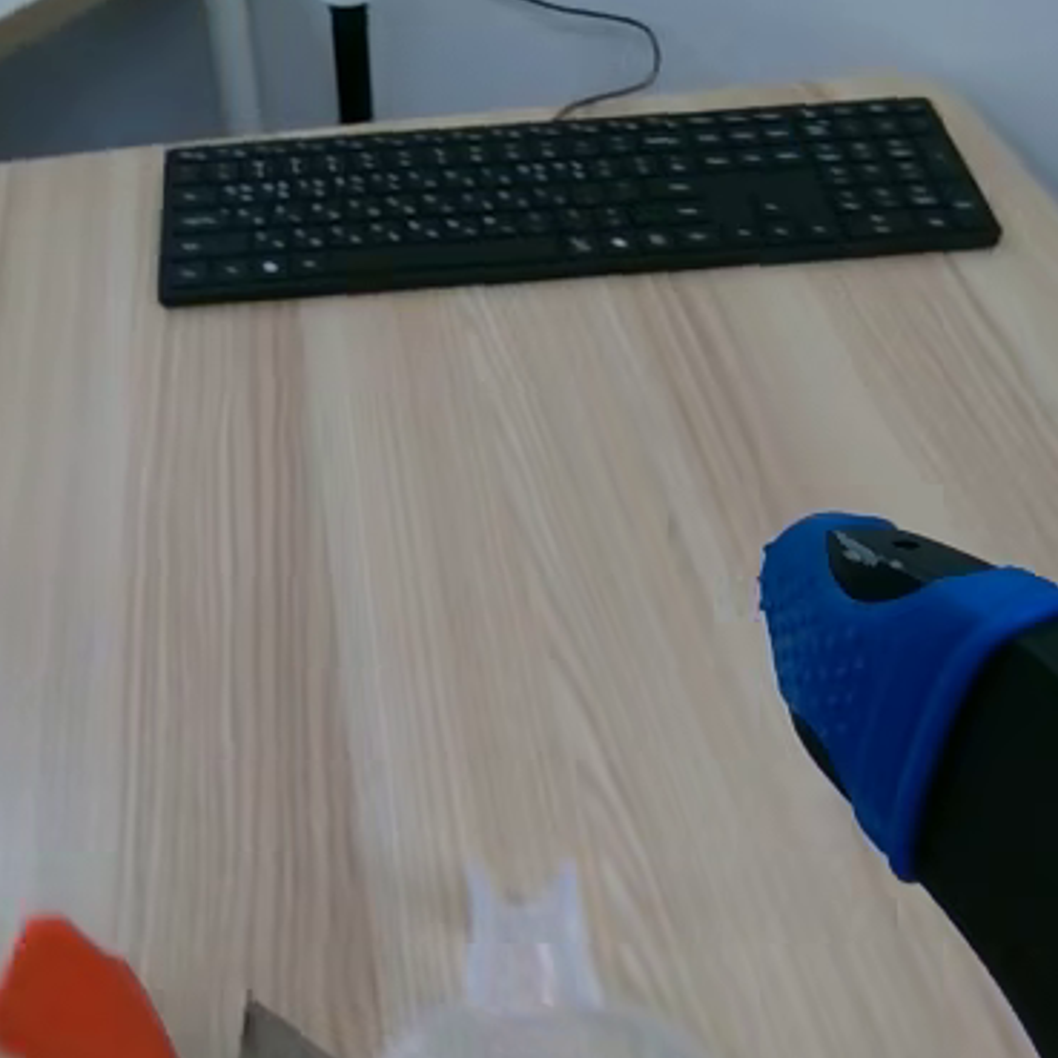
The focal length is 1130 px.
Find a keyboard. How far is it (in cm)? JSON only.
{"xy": [580, 193], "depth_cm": 57.3}
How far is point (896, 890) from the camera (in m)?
0.352
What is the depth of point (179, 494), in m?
0.468
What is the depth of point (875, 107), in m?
0.607
